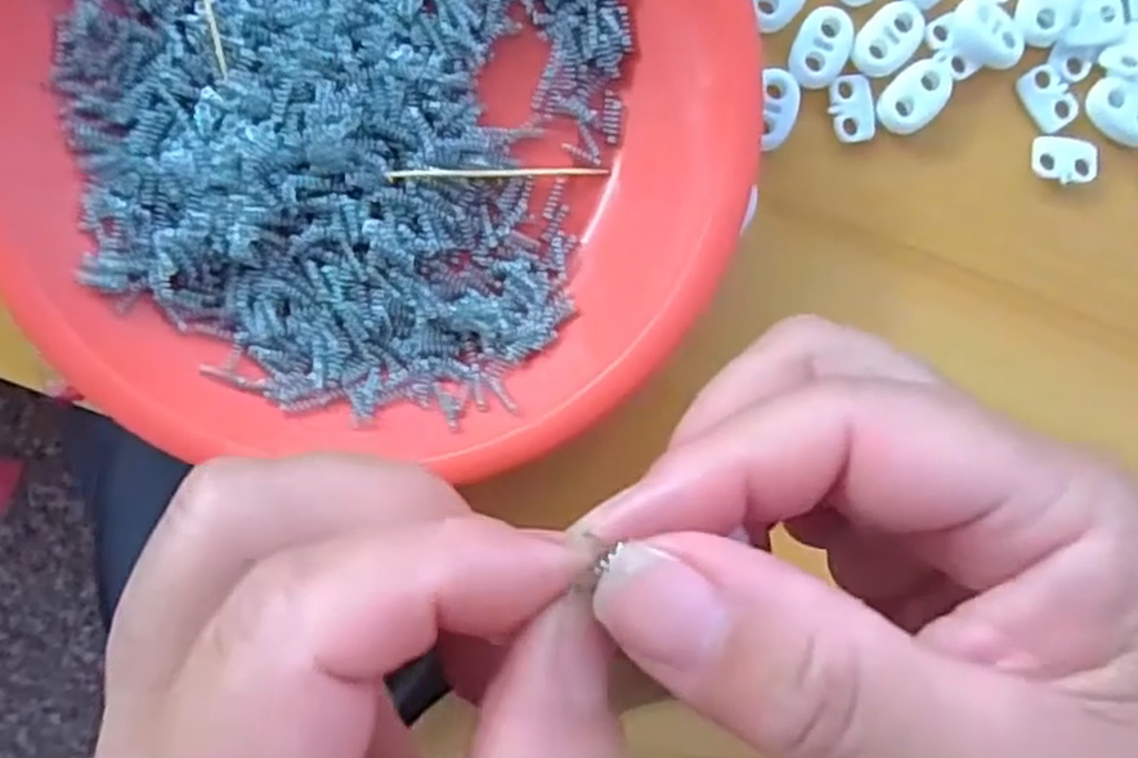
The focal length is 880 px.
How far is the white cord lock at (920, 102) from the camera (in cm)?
24.6
